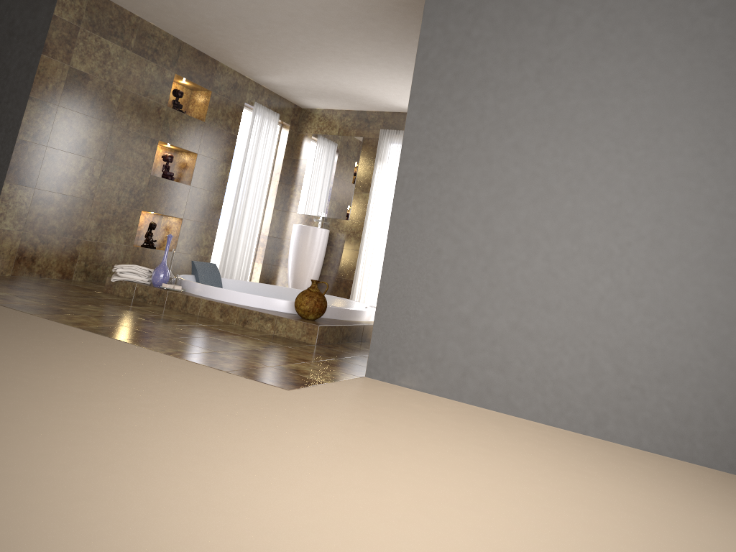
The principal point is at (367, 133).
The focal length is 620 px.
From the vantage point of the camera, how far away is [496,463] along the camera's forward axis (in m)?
2.03

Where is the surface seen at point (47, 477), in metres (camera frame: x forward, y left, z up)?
(1.33, 0.69, -0.74)

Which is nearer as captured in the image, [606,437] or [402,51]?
[606,437]

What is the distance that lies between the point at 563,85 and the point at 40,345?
8.78 ft

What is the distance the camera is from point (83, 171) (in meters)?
5.50

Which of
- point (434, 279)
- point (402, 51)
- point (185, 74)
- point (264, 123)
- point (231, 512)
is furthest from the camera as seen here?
point (264, 123)

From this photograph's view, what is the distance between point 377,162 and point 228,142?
1.84 meters

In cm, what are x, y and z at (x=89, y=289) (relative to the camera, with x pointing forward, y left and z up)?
(499, 224, -126)

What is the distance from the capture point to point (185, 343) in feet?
10.7

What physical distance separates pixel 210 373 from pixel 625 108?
224cm

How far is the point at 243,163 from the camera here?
24.3 feet

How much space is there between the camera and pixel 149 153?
243 inches

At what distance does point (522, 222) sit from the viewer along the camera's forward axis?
3.05 meters

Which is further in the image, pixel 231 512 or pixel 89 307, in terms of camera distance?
pixel 89 307

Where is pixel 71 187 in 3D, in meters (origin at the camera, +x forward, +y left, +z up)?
(5.41, 2.58, -0.47)

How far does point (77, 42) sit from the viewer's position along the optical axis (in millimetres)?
5388

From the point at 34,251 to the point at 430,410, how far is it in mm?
3917

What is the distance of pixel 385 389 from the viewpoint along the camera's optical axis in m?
2.94

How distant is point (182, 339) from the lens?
336cm

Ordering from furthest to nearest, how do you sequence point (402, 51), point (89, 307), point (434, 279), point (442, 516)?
1. point (402, 51)
2. point (89, 307)
3. point (434, 279)
4. point (442, 516)

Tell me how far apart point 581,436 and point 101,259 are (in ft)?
15.0

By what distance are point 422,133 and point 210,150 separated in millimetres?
4104

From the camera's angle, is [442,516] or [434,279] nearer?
[442,516]
